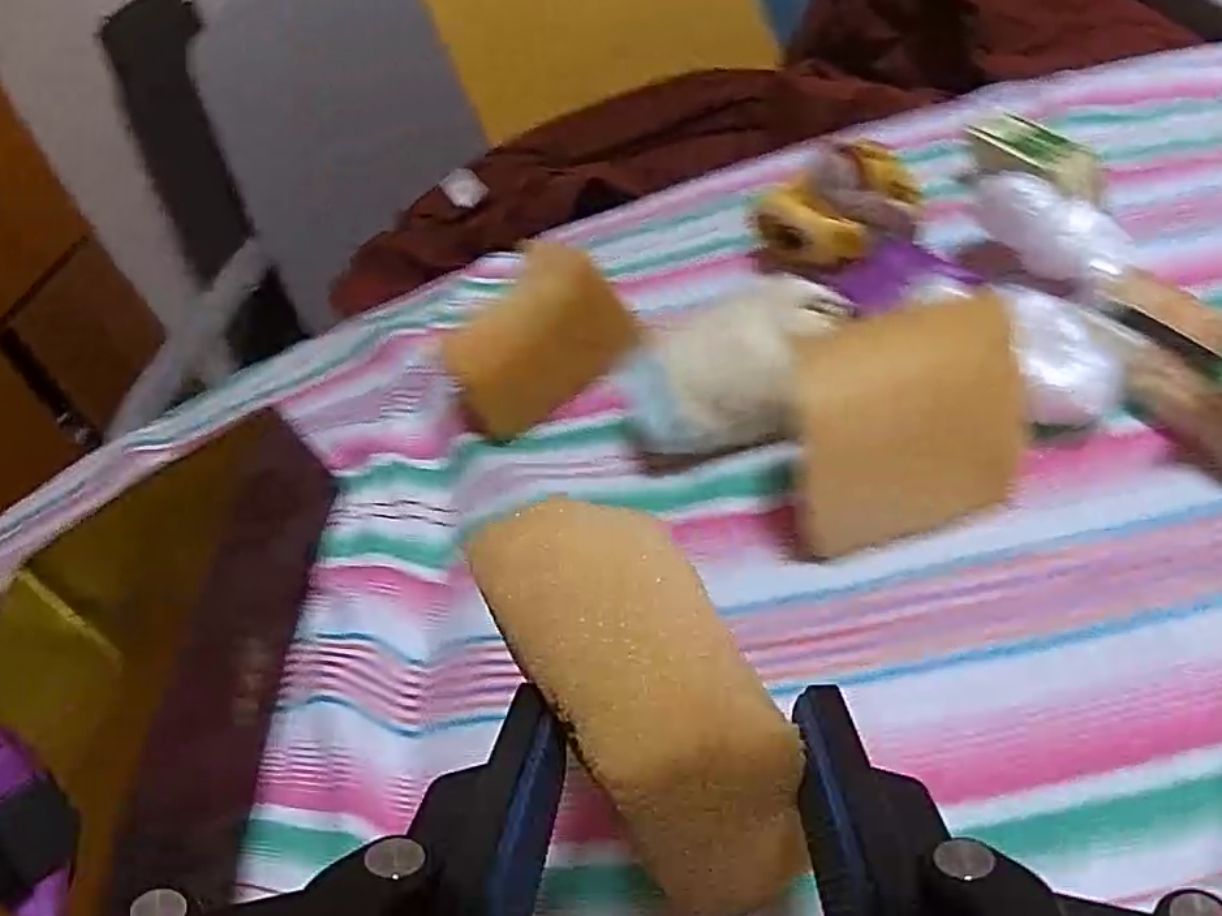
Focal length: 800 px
Operator: Could you tell me whether the yellow sponge block at 602,609 would fit into a gap 0.54 inches wide?
Options: No | Yes
Robot: No
Operator: distance from camera to the yellow sponge block at 602,609?
Options: 12.8 inches | 7.3 inches | 4.2 inches
Robot: 4.2 inches
